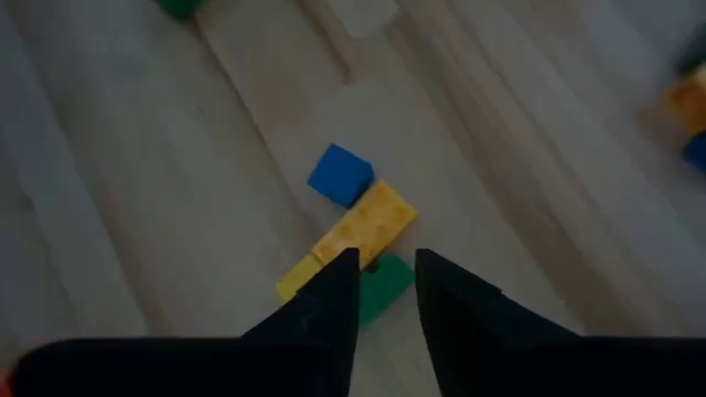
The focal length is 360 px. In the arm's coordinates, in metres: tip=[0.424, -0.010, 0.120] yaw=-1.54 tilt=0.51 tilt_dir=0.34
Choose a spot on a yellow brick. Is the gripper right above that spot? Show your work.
Yellow brick: at (359, 231)
Spot straight below the gripper: (404, 254)
Offset right in the picture: about -0.028 m
Offset up in the picture: about 0.015 m
Picture right, in the arm's axes = (cos(yaw), sin(yaw)) = (cos(-1.54), sin(-1.54)) = (0.031, -1.000)
Picture up, in the arm's axes = (-sin(yaw), cos(yaw)) = (1.000, 0.031)
Move = offset right * picture right + offset up * picture up = -0.028 * (0.031, -1.000) + 0.015 * (1.000, 0.031) = (0.014, 0.028) m
New position = tip + move = (0.424, -0.010) + (0.014, 0.028) = (0.438, 0.018) m
Distance to move = sqrt(0.014^2 + 0.028^2) = 0.031 m
Lined up (within 0.02 m)? 0.031 >= 0.02, so no
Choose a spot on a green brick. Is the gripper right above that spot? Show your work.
Green brick: at (382, 283)
Spot straight below the gripper: (404, 254)
Offset right in the picture: about -0.013 m
Offset up in the picture: about -0.017 m
Picture right, in the arm's axes = (cos(yaw), sin(yaw)) = (cos(-1.54), sin(-1.54)) = (0.031, -1.000)
Picture up, in the arm's axes = (-sin(yaw), cos(yaw)) = (1.000, 0.031)
Move = offset right * picture right + offset up * picture up = -0.013 * (0.031, -1.000) + (-0.017) * (1.000, 0.031) = (-0.017, 0.012) m
New position = tip + move = (0.424, -0.010) + (-0.017, 0.012) = (0.407, 0.002) m
Distance to move = sqrt((-0.017)^2 + 0.012^2) = 0.021 m
Lined up (within 0.02 m)? 0.021 >= 0.02, so no
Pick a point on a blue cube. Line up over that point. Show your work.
Blue cube: at (339, 174)
Spot straight below the gripper: (404, 254)
Offset right in the picture: about -0.039 m
Offset up in the picture: about 0.048 m
Picture right, in the arm's axes = (cos(yaw), sin(yaw)) = (cos(-1.54), sin(-1.54)) = (0.031, -1.000)
Picture up, in the arm's axes = (-sin(yaw), cos(yaw)) = (1.000, 0.031)
Move = offset right * picture right + offset up * picture up = -0.039 * (0.031, -1.000) + 0.048 * (1.000, 0.031) = (0.047, 0.040) m
New position = tip + move = (0.424, -0.010) + (0.047, 0.040) = (0.471, 0.030) m
Distance to move = sqrt(0.047^2 + 0.040^2) = 0.062 m
Lined up to begin with (within 0.02 m)? 0.062 >= 0.02, so no
